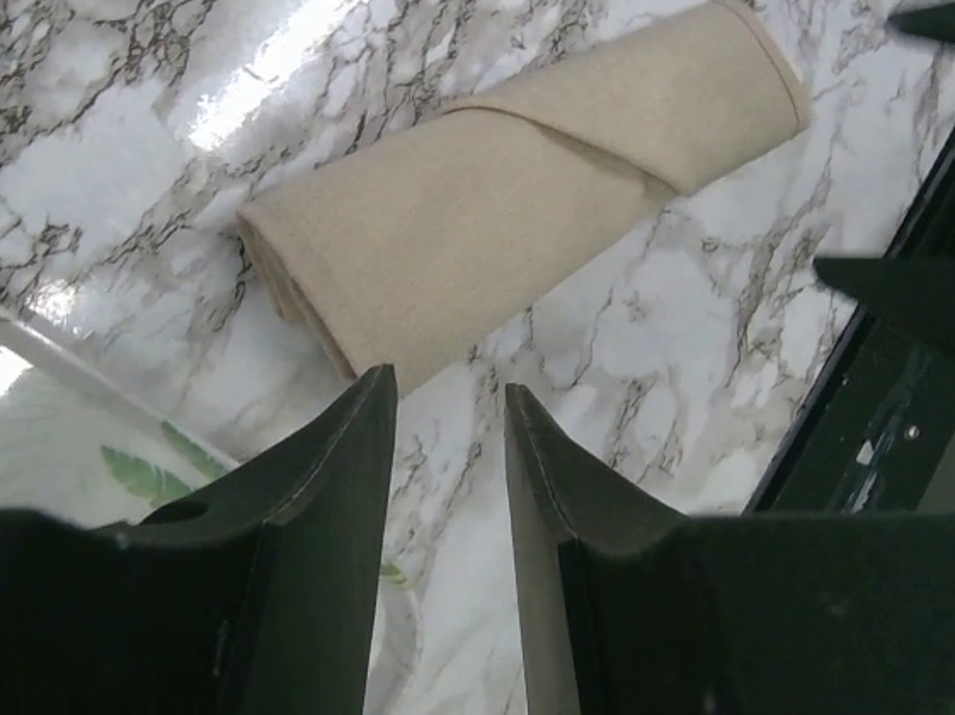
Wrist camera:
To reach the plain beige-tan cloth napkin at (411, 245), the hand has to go left.
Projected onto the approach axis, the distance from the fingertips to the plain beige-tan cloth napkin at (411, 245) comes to 0.098 m.
